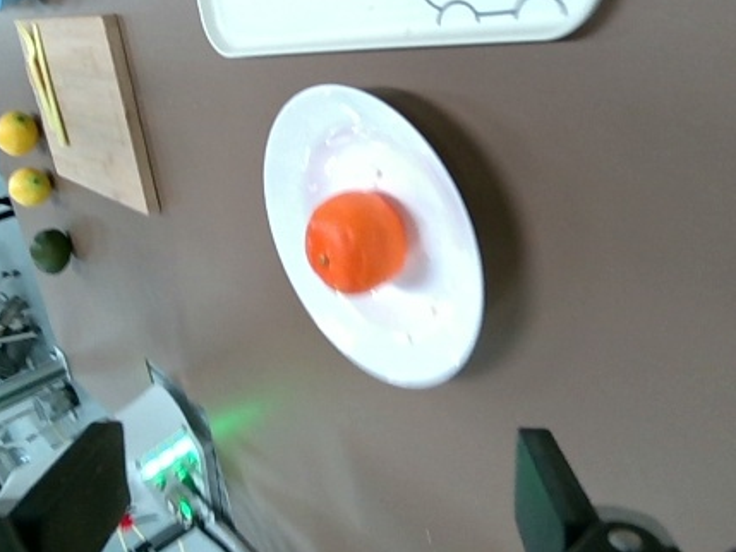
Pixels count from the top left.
- What is the separation between the fingertips and the plate located at 409,333 (centimeters)? Leave out the unit.
= 33.4
